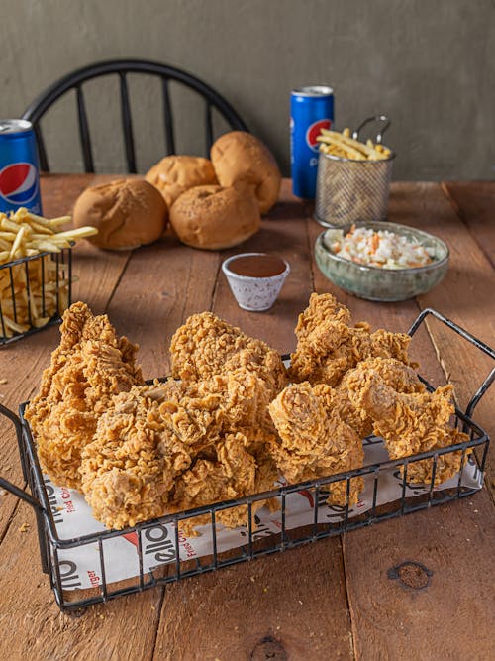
<question>If I'm looking through this camera, how far away is the metal fry basket at pixel (352, 185), in centimetres? Leave out the unit.</question>
<answer>124</answer>
<question>quick q: the bread bun at pixel (122, 213) under 200 cm from the cam?</question>
<answer>yes</answer>
<question>I'd like the distance from the camera to the spot at pixel (250, 278). In centimetres, please. Leave out the unit.</question>
<answer>105</answer>
<question>which is deeper the pile of fried chicken or the green ceramic bowl at pixel (378, 275)</question>
<answer>green ceramic bowl</answer>
